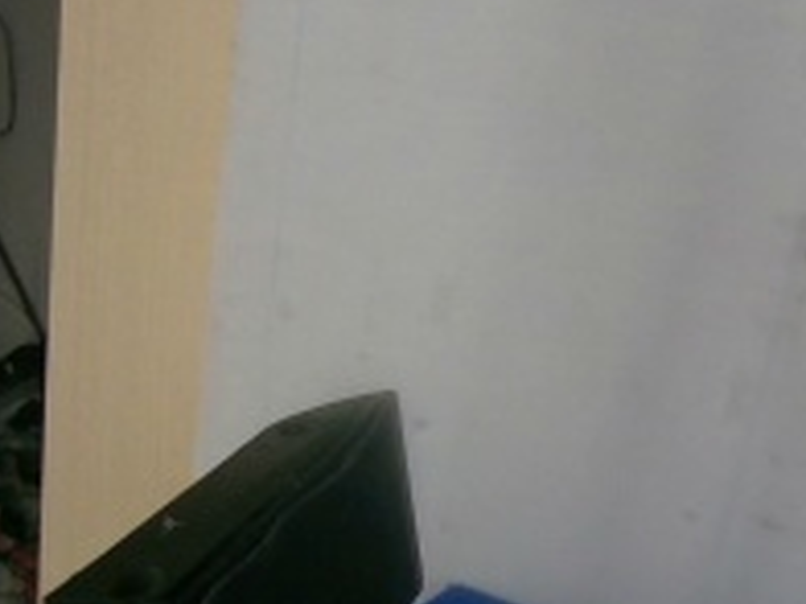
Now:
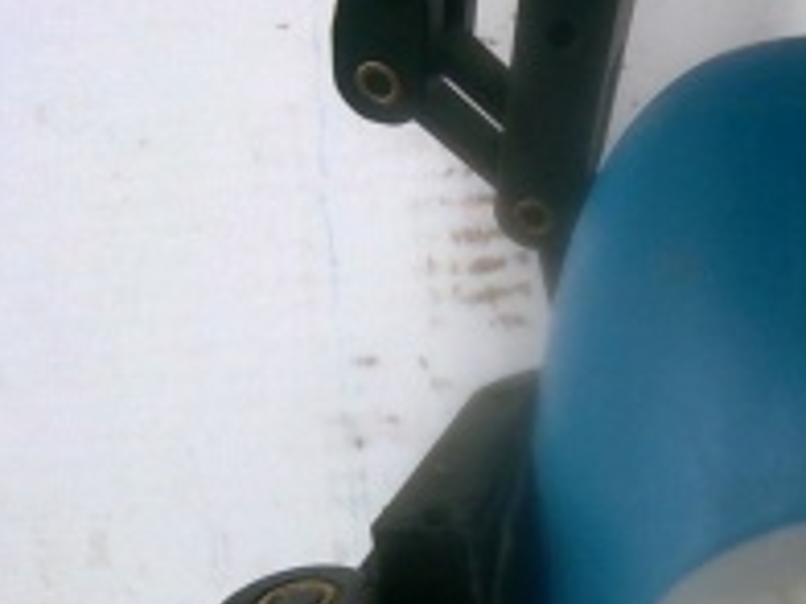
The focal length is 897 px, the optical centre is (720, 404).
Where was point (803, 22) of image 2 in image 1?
out of view
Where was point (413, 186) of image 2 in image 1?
out of view
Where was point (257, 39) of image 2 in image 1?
out of view
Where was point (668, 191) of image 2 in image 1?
moved
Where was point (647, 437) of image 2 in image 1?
out of view
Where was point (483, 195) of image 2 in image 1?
out of view
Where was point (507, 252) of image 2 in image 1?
out of view
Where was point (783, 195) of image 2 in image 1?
out of view
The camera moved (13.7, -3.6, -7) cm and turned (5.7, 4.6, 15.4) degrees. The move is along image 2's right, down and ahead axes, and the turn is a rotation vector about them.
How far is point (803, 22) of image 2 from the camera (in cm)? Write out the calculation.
Same point in image 1: out of view, so can't triangulate
Depth ≈ 30.4 cm
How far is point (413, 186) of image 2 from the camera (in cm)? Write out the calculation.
Same point in image 1: out of view, so can't triangulate
Depth ≈ 32.7 cm
